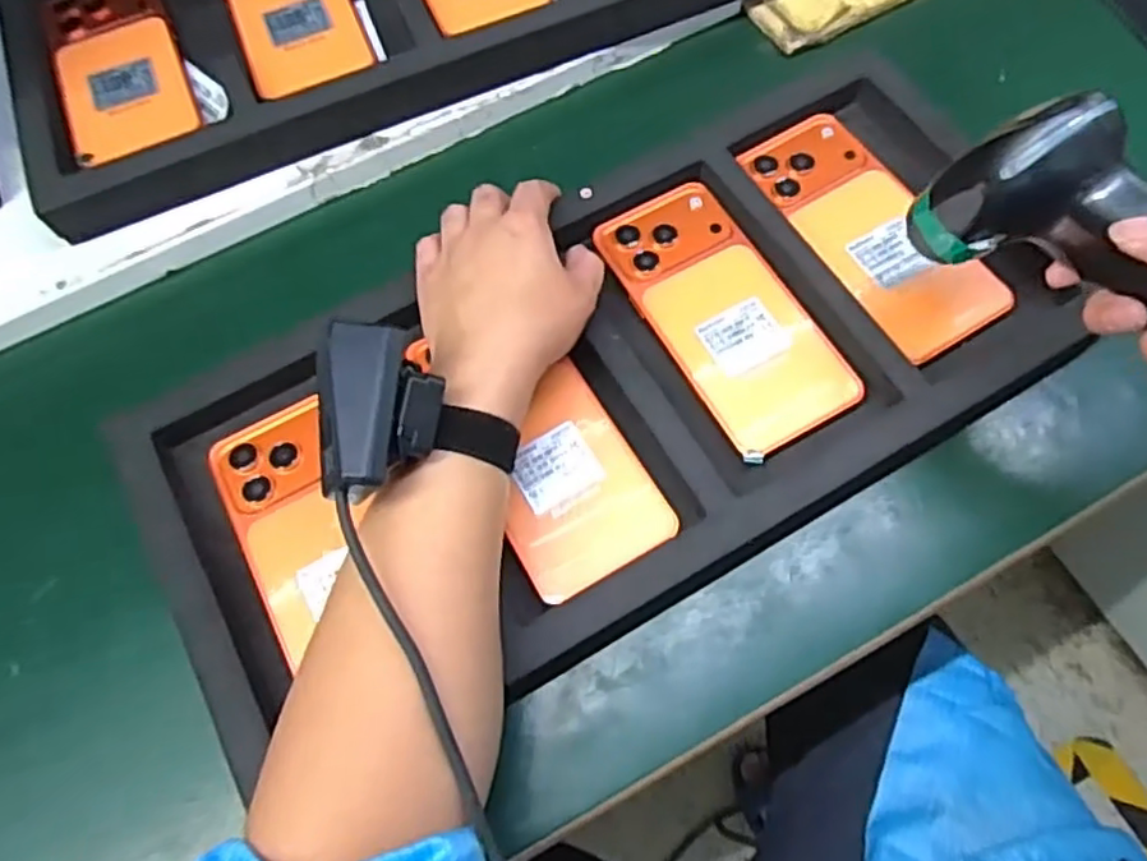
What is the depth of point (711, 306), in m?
0.440
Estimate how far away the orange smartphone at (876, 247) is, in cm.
46.3
